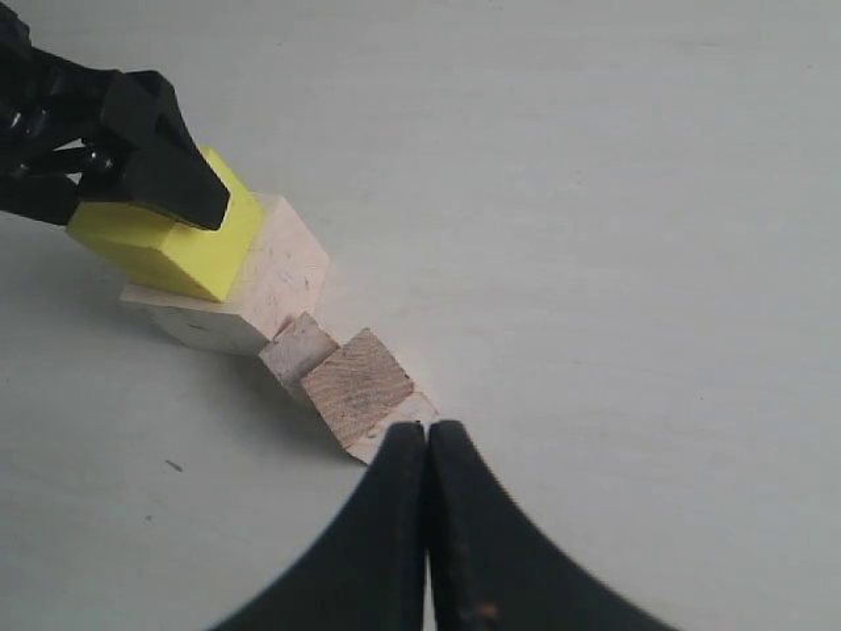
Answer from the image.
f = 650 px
What's the z-distance of the pale wooden cube at (281, 276) from the camera? [mm]
approximately 387 mm
Is the pale wooden cube at (281, 276) found on the right side of the jaws from the camera's view? True or false?
false
